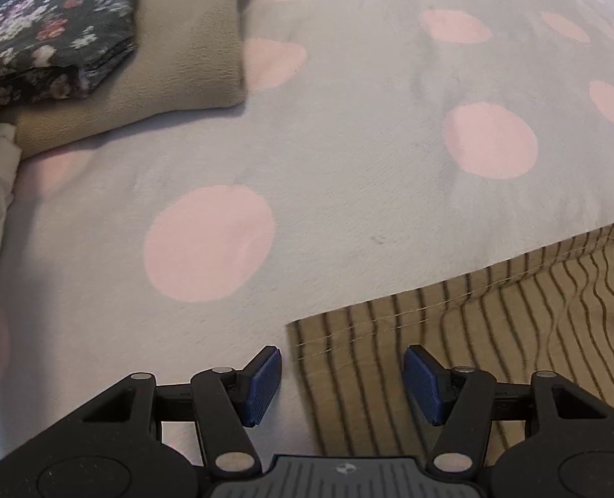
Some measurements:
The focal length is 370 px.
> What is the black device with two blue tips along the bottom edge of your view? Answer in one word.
Gripper
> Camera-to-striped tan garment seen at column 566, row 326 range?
6.0 inches
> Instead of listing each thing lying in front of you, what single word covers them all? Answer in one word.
Fabrics
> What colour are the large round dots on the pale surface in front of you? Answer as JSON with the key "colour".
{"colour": "pink"}
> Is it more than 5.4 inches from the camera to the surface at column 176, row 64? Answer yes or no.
Yes
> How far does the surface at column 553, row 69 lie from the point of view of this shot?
10.2 inches
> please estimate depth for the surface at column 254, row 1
12.0 inches
